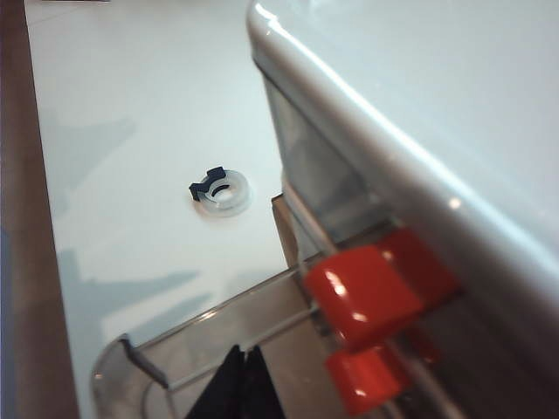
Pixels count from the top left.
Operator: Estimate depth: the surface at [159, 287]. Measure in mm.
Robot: 342 mm
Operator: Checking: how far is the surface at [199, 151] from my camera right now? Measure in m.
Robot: 0.449 m
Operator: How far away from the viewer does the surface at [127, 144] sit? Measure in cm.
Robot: 47.2 cm
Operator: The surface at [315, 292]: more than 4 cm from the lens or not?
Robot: yes
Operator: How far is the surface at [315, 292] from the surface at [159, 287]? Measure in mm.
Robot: 295 mm
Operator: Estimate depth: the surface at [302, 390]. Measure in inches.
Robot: 10.6 in
